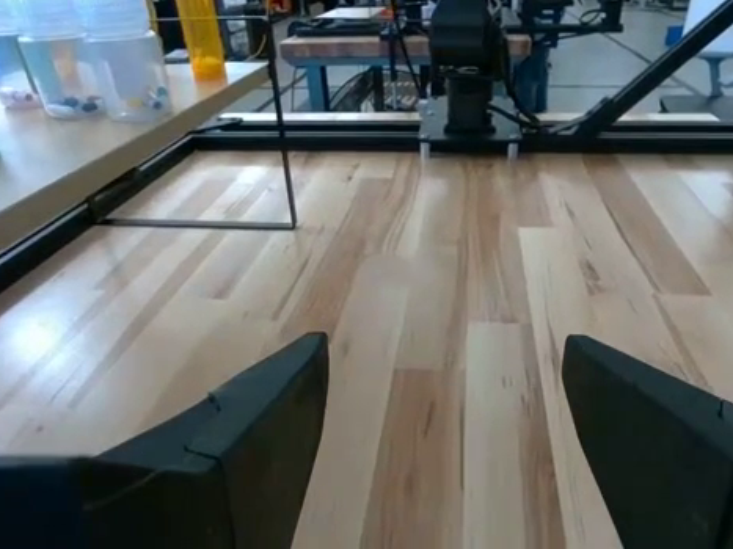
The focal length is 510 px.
Pointing the fingers straight at the white ribbed cap at column 41, row 22 calls for a shift of 0.197 m to the left and 0.087 m up.
The estimated depth of the white ribbed cap at column 41, row 22 from the camera is 0.254 m.
